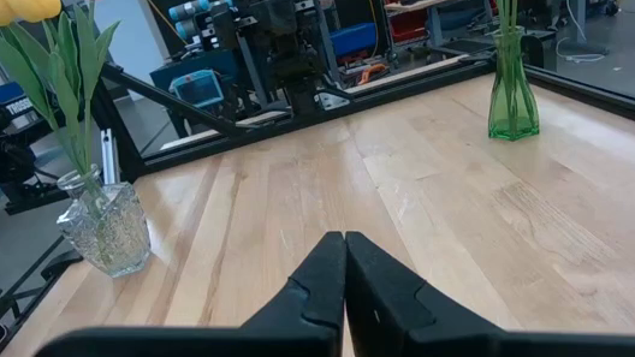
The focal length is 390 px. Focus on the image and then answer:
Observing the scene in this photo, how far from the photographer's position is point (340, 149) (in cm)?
60.1

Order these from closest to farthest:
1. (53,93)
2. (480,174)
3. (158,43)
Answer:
1. (53,93)
2. (480,174)
3. (158,43)

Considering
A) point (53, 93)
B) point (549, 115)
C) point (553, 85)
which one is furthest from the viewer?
point (553, 85)

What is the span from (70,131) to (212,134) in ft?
1.385

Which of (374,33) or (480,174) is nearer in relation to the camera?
(480,174)

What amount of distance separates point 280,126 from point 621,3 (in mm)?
4934

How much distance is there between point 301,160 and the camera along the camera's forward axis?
0.606 metres

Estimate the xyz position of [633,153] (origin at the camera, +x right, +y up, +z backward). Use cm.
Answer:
(31.5, 2.5, -39.1)

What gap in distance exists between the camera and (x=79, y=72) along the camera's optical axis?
39.9cm

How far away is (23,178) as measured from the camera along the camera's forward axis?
671 mm

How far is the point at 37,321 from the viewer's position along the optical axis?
0.415m

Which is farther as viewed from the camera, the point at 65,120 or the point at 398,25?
the point at 398,25

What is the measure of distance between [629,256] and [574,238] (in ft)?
0.121

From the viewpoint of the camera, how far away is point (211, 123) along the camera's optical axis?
2.396 ft

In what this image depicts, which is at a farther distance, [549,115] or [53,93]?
[549,115]

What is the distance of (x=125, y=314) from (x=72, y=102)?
21.4cm

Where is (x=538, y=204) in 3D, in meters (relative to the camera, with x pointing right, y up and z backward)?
(0.204, -0.024, -0.363)

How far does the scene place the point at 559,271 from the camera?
29.1 cm

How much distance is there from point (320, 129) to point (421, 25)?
3.787 meters

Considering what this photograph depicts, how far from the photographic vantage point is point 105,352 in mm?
34

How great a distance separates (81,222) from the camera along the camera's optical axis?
404 mm

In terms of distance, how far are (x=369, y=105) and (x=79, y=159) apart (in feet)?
1.630

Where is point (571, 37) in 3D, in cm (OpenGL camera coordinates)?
(240.8, 133.3, -370.5)
